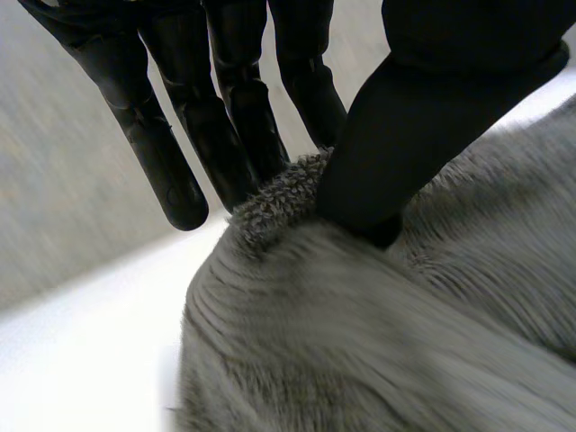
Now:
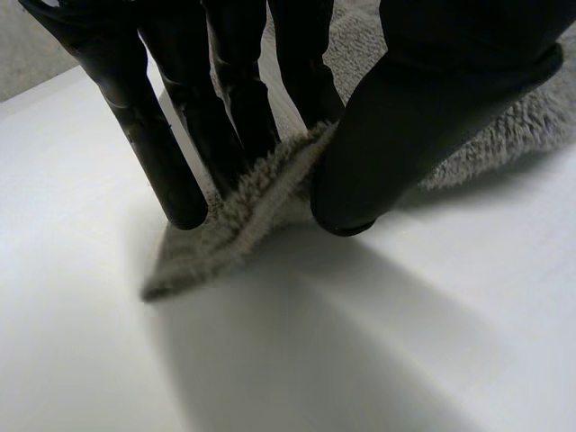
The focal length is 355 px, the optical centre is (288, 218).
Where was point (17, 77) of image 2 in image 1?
[73, 264]
